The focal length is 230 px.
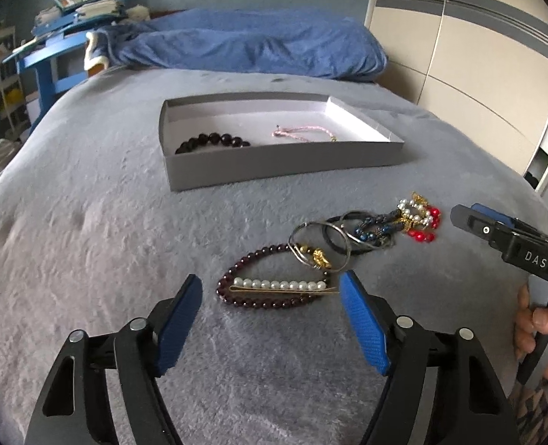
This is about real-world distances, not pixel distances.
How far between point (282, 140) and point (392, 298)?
22.6 centimetres

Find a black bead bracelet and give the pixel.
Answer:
(213, 140)

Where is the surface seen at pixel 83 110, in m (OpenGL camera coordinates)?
(-0.399, 0.232, -0.324)

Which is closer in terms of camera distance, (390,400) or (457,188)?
(390,400)

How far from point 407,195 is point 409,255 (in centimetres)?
10.1

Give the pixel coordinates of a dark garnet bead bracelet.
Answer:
[265,304]

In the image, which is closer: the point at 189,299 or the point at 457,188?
the point at 189,299

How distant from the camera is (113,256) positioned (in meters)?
0.135

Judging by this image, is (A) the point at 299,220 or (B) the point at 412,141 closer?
(A) the point at 299,220

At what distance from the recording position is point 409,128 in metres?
0.471

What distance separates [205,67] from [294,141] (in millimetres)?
757

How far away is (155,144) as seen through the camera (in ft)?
0.820

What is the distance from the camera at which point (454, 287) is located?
0.147m

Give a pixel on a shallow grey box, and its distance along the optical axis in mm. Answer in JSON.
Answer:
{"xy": [283, 164], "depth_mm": 215}

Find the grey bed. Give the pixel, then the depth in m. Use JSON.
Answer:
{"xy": [82, 240], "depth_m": 0.138}

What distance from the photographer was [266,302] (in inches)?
5.15

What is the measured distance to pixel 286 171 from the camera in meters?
0.222

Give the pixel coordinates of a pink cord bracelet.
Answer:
(303, 132)

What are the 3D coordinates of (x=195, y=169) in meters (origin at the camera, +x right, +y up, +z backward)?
(-0.065, 0.043, -0.182)

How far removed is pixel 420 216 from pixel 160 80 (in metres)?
0.709

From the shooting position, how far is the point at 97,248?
0.446 feet

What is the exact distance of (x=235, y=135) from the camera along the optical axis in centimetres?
28.4
